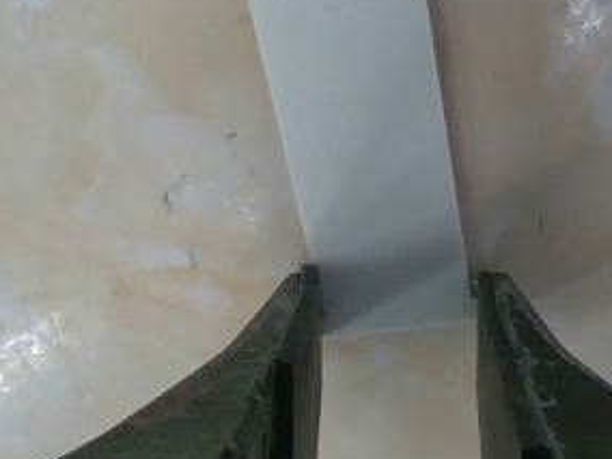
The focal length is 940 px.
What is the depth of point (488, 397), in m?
0.119
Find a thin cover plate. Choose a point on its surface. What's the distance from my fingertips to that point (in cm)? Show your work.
Where the fingertips would meet: at (402, 292), depth ≈ 14.9 cm
Thin cover plate: at (354, 115), depth ≈ 13.6 cm
Forward = object depth − fingertip depth = 13.6 − 14.9 = -1.3 cm
Right of the fingertips ≈ -0.7 cm
Down from the fingertips ≈ -2.7 cm
Distance = √(forward² + right² + down²) = √((-1.3)² + (-0.7)² + (-2.7)²) = 3.1 cm
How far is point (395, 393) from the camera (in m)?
0.161
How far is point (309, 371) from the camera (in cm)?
10.9
